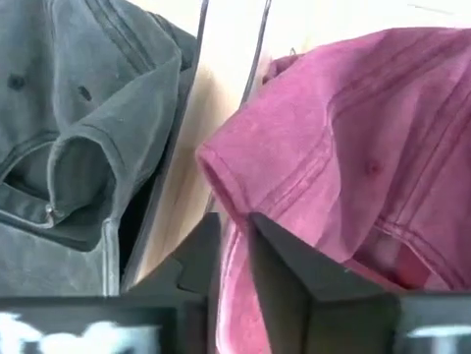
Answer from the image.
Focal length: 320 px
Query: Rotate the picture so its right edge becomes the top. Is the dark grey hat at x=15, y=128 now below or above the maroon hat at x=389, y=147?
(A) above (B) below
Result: B
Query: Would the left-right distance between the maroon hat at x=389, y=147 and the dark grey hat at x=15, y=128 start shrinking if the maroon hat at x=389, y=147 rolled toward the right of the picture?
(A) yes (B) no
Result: B
